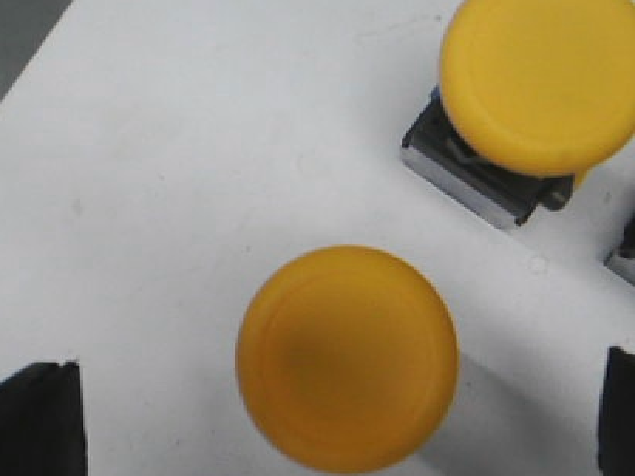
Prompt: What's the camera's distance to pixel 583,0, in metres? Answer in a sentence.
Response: Pixel 583,0 sits 0.134 m from the camera.

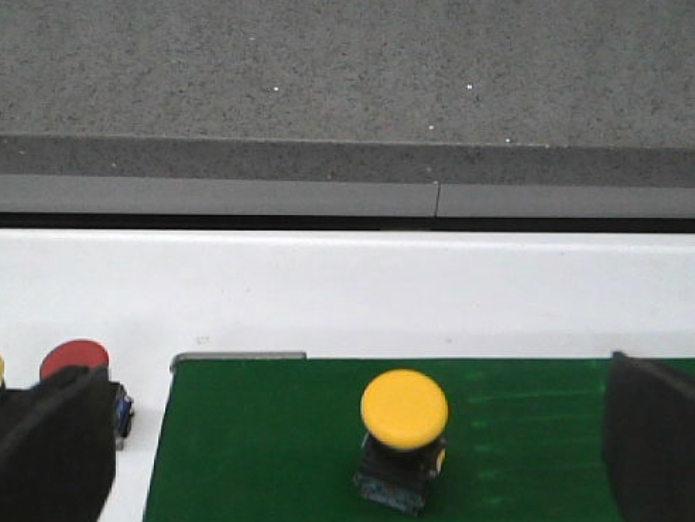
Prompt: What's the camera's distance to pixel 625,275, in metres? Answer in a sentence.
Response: Pixel 625,275 sits 0.556 m from the camera.

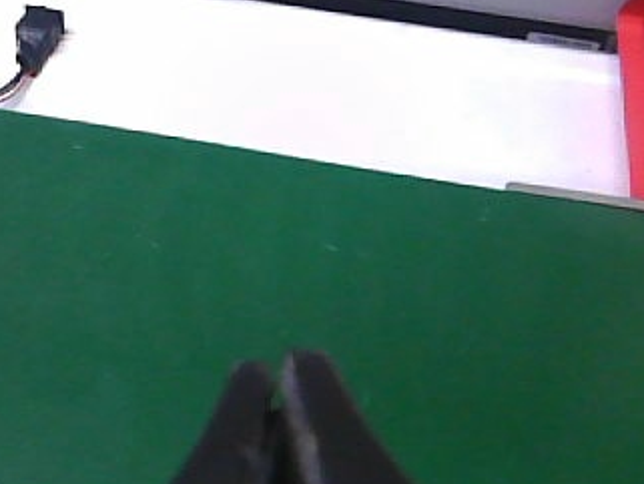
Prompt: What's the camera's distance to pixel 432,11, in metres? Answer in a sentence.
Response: Pixel 432,11 sits 0.538 m from the camera.

